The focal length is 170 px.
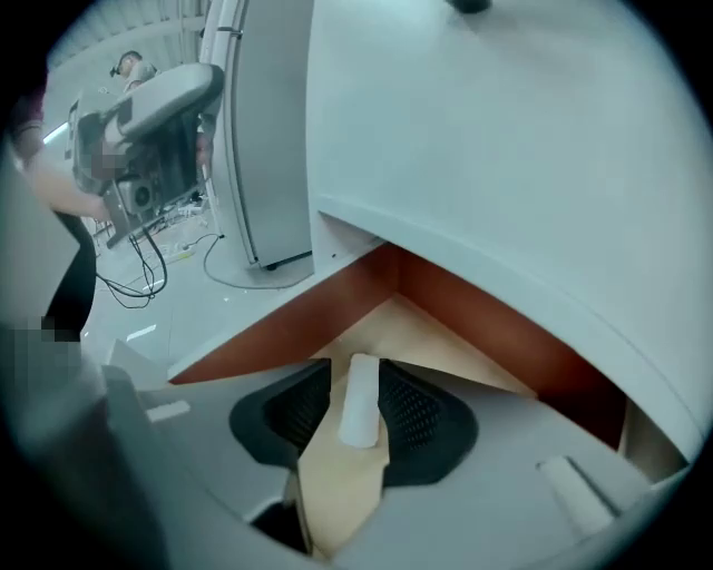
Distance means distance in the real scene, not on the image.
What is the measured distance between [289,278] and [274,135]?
16.60 inches

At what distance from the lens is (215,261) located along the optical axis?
0.588 meters

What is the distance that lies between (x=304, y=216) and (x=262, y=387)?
1.808ft

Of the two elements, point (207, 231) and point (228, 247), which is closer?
point (228, 247)

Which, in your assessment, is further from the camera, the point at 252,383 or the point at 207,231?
the point at 207,231

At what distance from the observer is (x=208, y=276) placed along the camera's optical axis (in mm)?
515

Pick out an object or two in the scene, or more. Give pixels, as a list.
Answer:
- small cylinder (359, 404)

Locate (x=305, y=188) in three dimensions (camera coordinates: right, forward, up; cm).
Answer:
(-15.4, 47.9, 28.9)

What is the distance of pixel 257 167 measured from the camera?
0.351 meters

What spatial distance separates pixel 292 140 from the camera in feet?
1.217

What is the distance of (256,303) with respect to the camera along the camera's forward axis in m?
0.449

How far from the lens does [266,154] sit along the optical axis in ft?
1.138

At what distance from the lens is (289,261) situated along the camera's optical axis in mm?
603

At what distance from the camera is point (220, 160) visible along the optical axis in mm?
280

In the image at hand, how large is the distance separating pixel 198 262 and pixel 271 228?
17.57 inches

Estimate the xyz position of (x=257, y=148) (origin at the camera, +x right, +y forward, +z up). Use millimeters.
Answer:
(-243, 324, 332)

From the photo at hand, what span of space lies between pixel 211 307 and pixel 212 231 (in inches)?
26.88
